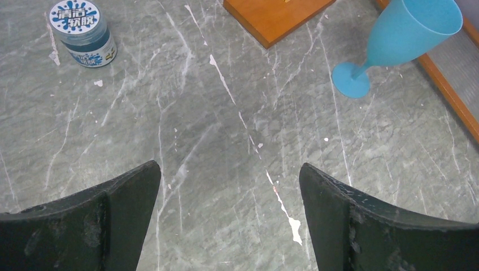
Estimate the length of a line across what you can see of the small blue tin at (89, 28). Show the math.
Real span ≈ 6.2 cm
Endpoints: (66, 46), (104, 17)
Apparent span = √((104 - 66)² + (46 - 17)²) = 48 px
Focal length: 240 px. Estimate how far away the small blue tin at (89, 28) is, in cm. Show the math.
Distance = focal length · real span / apparent span = 240 · 6.2 / 48 = 31.0 cm
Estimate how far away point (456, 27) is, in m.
0.29
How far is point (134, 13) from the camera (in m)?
0.41
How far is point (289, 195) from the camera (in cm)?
35.6
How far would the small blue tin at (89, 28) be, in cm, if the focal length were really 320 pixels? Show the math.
Distance = focal length · real span / apparent span = 320 · 6.2 / 48 = 41.3 cm
